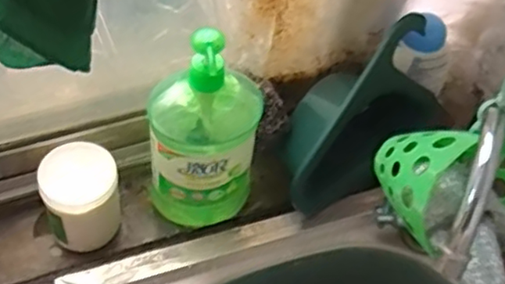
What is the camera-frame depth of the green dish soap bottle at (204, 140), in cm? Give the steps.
Opposite edges: (216, 28), (182, 226)
Actual size parallel to the image plane ≈ 21.1 cm
Size in the image = sqrt((216 - 182)^2 + (226 - 28)^2) = 201 px
Focal length ≈ 620 px
Depth = focal length * actual size / size in the image = 620 * 21.1 / 201 = 65.1 cm
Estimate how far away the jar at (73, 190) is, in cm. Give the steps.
Opposite edges: (78, 141), (78, 252)
Actual size parallel to the image plane ≈ 12.3 cm
Size in the image = 252 - 141 = 111 px
Depth = focal length * actual size / size in the image = 620 * 12.3 / 111 = 68.7 cm
